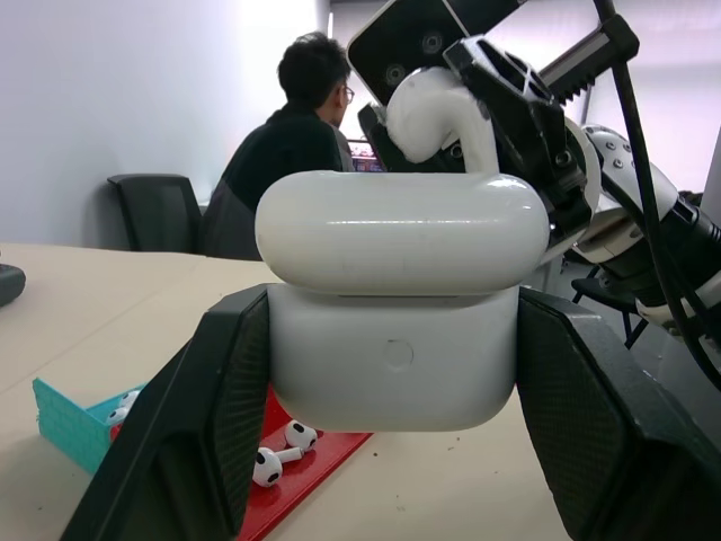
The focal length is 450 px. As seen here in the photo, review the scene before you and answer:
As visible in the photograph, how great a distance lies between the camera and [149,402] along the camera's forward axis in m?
0.064

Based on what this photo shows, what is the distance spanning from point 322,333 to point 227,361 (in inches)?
0.88

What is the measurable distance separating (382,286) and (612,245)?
220 millimetres

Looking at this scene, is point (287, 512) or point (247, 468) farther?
point (287, 512)

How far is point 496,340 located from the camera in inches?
3.31

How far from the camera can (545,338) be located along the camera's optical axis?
7.8 cm

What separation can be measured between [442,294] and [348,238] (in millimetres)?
21

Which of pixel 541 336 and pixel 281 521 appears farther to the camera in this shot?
pixel 281 521

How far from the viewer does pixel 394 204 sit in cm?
8.0

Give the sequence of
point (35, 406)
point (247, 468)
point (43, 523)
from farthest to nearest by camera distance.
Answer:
1. point (35, 406)
2. point (43, 523)
3. point (247, 468)

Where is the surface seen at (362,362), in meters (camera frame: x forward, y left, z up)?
(0.085, 0.000, -0.017)

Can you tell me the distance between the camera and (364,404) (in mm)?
85

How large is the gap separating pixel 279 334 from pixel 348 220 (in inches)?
1.06

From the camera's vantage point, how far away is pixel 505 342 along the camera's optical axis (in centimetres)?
8.5

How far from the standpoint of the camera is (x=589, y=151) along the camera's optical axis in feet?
0.546

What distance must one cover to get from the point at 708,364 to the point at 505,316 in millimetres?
242

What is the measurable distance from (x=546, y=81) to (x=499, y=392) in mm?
125

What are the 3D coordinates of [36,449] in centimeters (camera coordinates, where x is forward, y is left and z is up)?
(26.0, 19.2, -10.6)

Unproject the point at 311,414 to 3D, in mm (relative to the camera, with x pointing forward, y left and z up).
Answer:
(88, 10, -28)

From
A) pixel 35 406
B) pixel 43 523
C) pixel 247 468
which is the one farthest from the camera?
pixel 35 406

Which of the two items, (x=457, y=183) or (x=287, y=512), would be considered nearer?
(x=457, y=183)

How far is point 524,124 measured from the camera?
12.2 cm

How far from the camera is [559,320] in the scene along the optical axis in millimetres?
76
